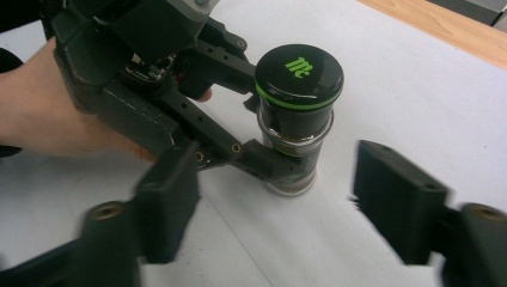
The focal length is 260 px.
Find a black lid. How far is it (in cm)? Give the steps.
Location: (298, 71)
Edge pixels: (255, 77), (343, 77)
Apparent size = 343 − 255 = 88 px
True size ≈ 4.0 cm
Depth = focal length × true size ÷ apparent size = 260 × 4.0 ÷ 88 = 11.8 cm
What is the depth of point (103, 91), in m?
0.104
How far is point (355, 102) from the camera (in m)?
0.244
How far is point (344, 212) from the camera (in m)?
0.189
